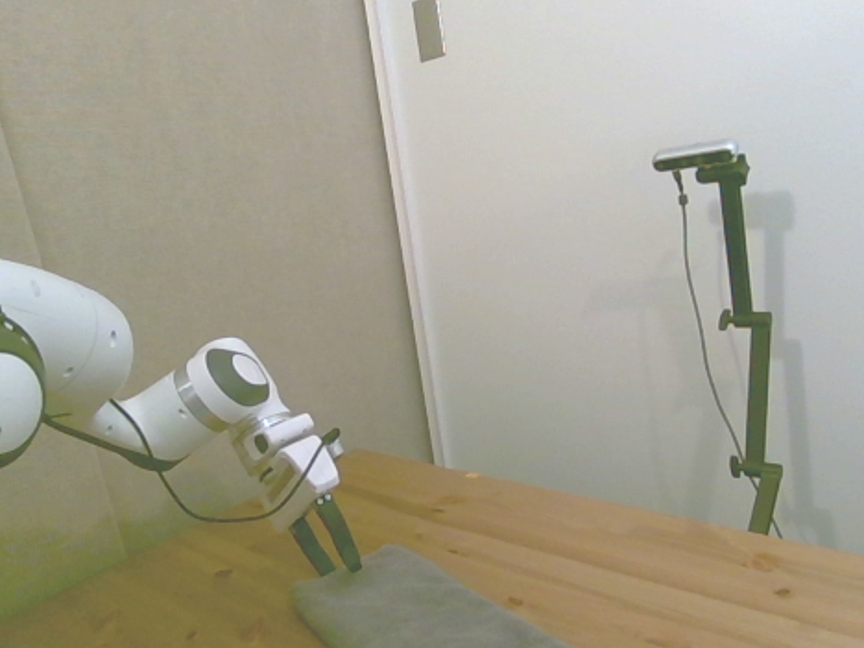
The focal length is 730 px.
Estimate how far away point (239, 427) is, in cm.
92.9
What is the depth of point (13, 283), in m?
0.578
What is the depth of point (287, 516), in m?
0.962
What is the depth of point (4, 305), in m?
0.565
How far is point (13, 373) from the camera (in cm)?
50.0
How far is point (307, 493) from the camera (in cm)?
88.7
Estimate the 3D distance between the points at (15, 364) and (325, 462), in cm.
41.8
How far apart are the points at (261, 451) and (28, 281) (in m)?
0.374
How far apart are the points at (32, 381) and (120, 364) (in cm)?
15.2
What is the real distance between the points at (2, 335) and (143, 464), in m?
0.384
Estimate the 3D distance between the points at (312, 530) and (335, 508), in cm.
10.0
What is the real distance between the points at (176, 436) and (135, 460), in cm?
5.5
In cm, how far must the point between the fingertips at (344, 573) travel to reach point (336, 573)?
4.1
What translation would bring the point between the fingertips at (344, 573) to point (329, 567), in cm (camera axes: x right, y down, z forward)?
-2.6, 0.3, 3.6
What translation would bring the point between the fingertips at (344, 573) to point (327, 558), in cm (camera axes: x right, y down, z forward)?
-2.9, -0.8, 4.0
